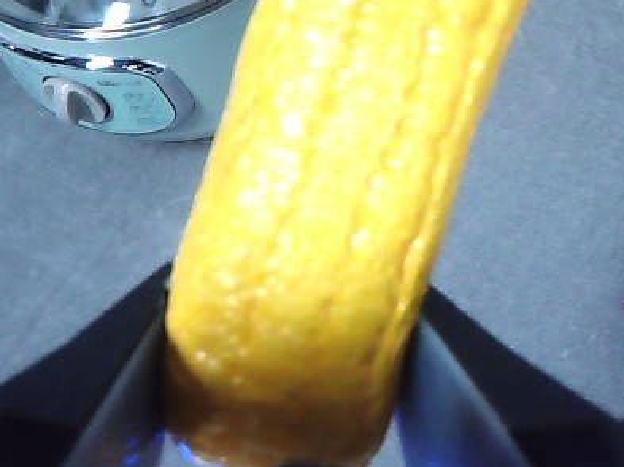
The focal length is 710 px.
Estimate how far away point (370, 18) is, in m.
0.094
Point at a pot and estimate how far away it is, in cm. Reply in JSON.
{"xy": [111, 88], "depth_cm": 39.9}
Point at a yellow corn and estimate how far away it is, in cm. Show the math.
Position in the image: (391, 50)
Opposite edges: (236, 69), (473, 141)
Size in pixels = sqrt((473 - 236)**2 + (141 - 69)**2) = 248 px
Physical size ~ 3.5 cm
Depth = focal length * physical size / size in pixels = 710 * 3.5 / 248 = 10.0 cm
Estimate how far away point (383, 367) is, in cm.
9.6
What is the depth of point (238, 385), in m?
0.086
